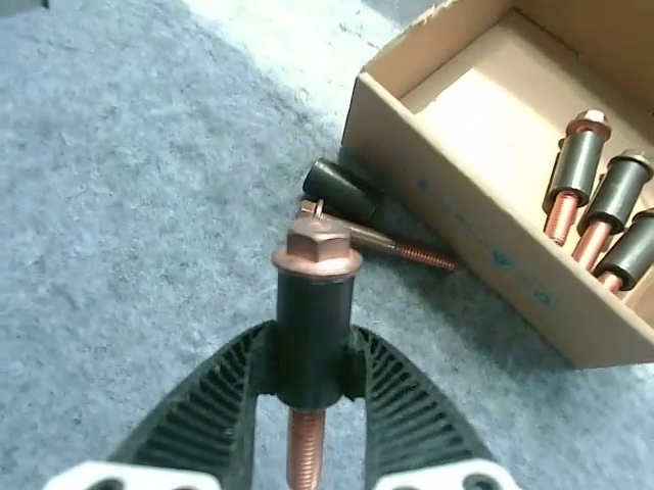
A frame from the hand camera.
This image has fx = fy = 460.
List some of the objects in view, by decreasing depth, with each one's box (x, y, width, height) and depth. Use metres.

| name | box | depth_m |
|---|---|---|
| cardboard box | [342, 0, 312, 368] | 0.242 |
| copper bolt | [566, 109, 46, 34] | 0.228 |
| copper bolt | [544, 191, 35, 55] | 0.216 |
| copper bolt | [572, 220, 40, 51] | 0.213 |
| copper bolt | [598, 272, 25, 22] | 0.207 |
| copper bolt | [297, 200, 160, 71] | 0.204 |
| copper bolt | [287, 409, 38, 81] | 0.115 |
| copper bolt | [273, 216, 89, 63] | 0.101 |

